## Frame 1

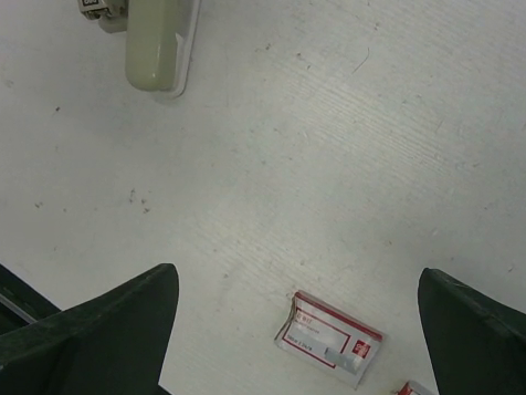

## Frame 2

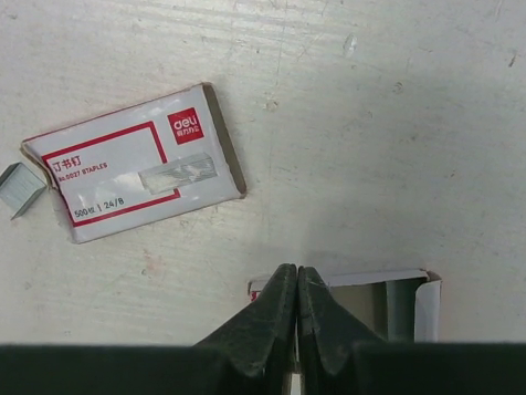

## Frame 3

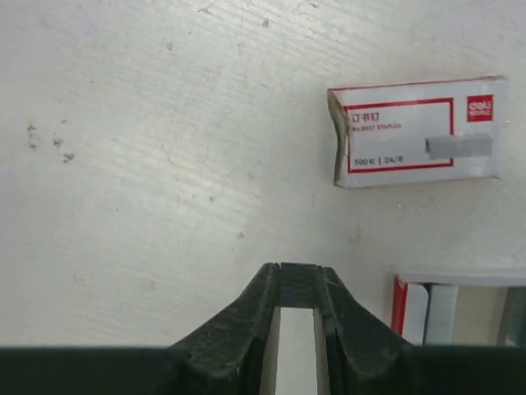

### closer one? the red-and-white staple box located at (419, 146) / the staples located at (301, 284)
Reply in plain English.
the staples

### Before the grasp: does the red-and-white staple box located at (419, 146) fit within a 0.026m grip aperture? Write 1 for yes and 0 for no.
0

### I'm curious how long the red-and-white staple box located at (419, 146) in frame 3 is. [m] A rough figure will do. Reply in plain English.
0.06m or so.

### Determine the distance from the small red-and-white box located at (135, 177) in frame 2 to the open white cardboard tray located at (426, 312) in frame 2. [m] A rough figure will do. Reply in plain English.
Just about 0.12m.

